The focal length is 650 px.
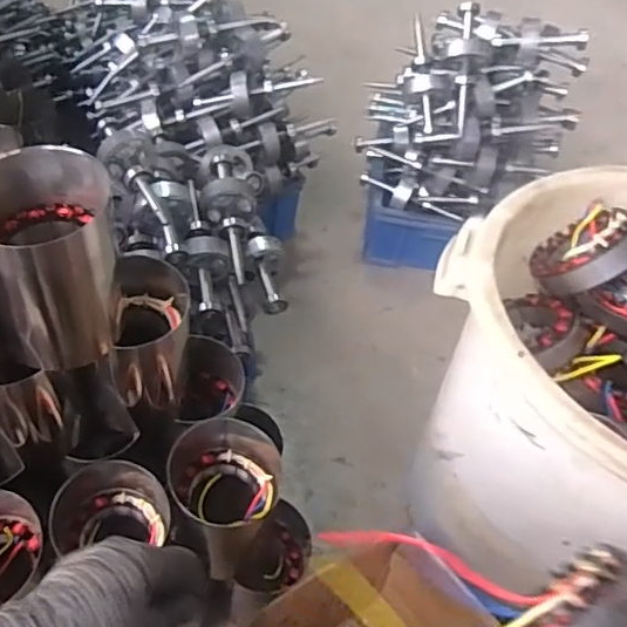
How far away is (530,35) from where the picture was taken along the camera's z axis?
44.70 inches

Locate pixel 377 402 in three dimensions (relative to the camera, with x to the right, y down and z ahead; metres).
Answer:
(0.088, 0.144, 1.146)

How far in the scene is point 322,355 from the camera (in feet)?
3.94

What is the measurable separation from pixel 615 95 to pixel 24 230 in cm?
163.7

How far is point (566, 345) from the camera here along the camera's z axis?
30.67 inches

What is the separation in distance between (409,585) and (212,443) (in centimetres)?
31.4

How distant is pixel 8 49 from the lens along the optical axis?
4.056 ft

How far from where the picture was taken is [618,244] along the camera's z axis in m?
0.77

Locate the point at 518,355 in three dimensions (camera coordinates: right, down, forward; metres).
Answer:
(0.169, 0.035, 0.642)

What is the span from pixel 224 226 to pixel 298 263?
460 millimetres

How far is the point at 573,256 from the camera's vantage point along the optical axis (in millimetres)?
775

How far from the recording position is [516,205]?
2.510 ft

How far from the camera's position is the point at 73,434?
0.70 metres

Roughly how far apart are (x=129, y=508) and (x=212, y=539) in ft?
0.32

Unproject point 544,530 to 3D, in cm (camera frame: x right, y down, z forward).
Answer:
(21.0, 20.9, 72.3)

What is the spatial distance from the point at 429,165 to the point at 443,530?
2.027ft

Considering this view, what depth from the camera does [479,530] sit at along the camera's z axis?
83.3 cm

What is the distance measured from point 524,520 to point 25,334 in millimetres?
537
